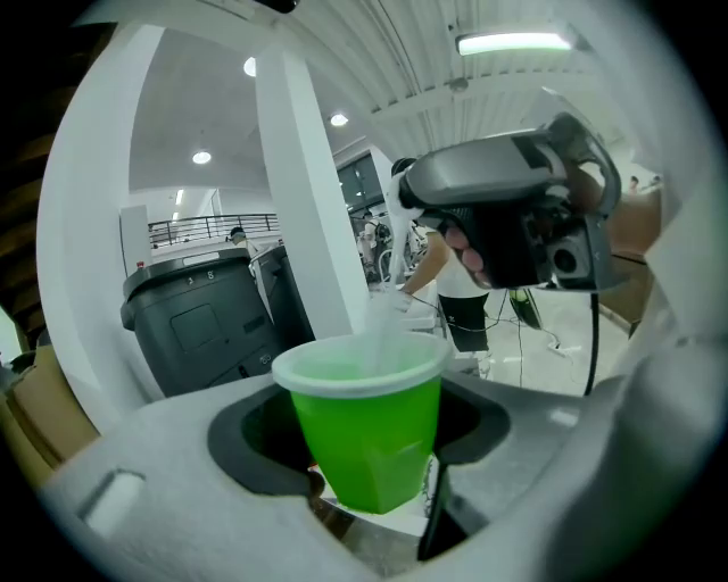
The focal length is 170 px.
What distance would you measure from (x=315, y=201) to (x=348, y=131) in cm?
480.5

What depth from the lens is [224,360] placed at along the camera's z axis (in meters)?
0.498

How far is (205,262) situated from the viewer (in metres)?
0.461

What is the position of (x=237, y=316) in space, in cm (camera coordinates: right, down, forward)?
(-50.0, 10.7, 58.1)

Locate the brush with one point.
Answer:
(381, 331)

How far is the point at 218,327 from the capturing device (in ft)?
1.661

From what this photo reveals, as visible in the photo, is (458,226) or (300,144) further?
(300,144)

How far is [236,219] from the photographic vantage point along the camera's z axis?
165.35 inches

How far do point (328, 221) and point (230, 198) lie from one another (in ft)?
18.708

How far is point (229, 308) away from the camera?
0.556 metres

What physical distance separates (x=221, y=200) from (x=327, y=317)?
5675 millimetres

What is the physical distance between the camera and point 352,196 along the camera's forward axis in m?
4.676

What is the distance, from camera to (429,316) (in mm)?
787

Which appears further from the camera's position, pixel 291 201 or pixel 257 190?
pixel 257 190

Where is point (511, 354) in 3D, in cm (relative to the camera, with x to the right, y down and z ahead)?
(152.6, 67.7, 141.0)

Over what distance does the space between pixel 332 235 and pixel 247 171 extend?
18.643ft

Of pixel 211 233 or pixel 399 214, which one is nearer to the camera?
pixel 399 214

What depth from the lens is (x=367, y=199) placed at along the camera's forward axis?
4516 mm
